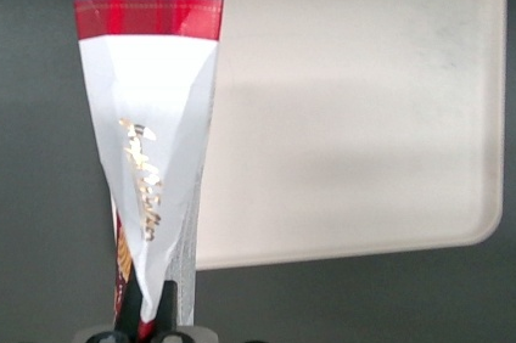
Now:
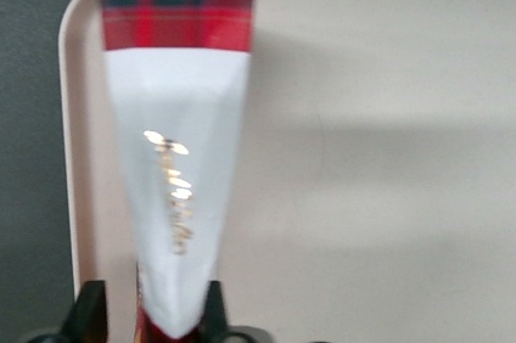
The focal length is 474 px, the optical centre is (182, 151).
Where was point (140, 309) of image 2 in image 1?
moved
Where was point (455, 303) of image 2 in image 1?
[311, 162]
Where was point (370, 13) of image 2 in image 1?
[251, 7]
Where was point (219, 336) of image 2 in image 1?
on the gripper
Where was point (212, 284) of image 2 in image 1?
on the gripper
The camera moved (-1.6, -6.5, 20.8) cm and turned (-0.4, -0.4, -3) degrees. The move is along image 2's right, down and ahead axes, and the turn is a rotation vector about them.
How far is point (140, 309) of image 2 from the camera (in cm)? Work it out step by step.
Same point in image 1: it moved, so can't triangulate
Depth by eye ≈ 14.3 cm
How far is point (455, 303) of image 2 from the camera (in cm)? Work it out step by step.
Same point in image 1: (311, 162)
Lens distortion: small
Corrected for the turn = (311, 162) rotated by (0.4, 0.4, 3) degrees = (314, 166)
Parallax in x = 314 - 455 = -141 px
Pixels from centre = 314 - 182 = 132 px
Depth = (focal length · move right - pixels from centre · move ahead) / parallax = (474 · (-1.6) - 132 · 20.8) / (-141) = (-758.4 - 2745.6) / (-141) = -3504 / (-141) = 24.9 cm
